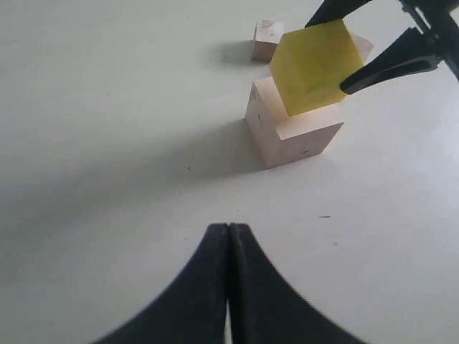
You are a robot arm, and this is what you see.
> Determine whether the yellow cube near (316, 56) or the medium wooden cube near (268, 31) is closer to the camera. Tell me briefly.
Pretty sure it's the yellow cube.
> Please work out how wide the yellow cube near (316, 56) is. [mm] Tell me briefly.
Around 77 mm across.
